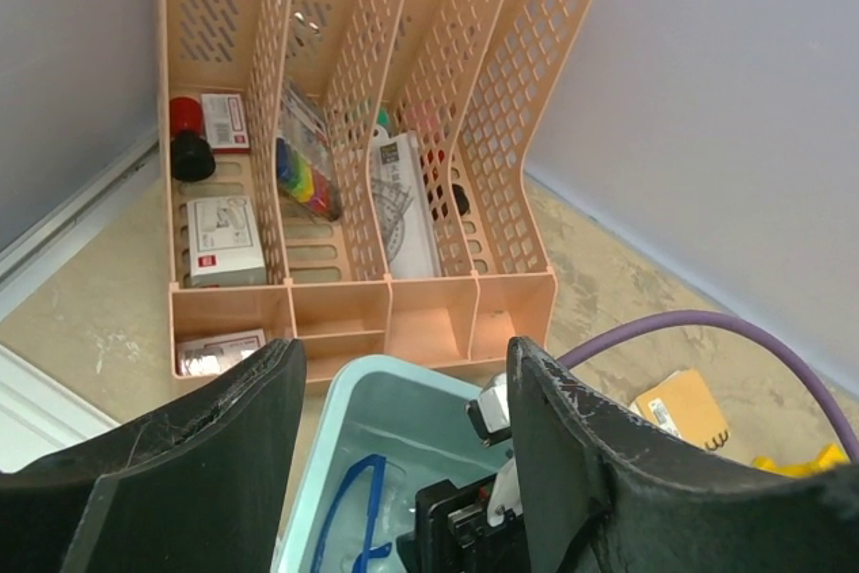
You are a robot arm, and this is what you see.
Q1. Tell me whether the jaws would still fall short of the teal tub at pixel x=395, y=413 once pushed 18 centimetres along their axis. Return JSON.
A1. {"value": false}

